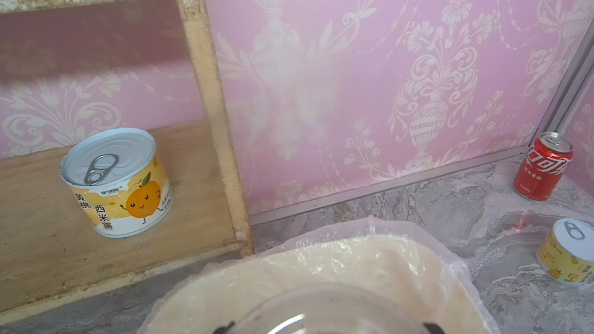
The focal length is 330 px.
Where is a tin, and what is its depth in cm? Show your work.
Location: (113, 175)
Edge pixels: (95, 134), (144, 230)
Size in the image = sqrt((144 - 95)^2 + (230 - 134)^2) = 108 px
True size: about 9.5 cm
Depth = focal length * true size / size in the image = 330 * 9.5 / 108 = 29.0 cm
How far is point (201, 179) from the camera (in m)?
0.356
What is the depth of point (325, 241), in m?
0.242
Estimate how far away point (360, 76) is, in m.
0.521
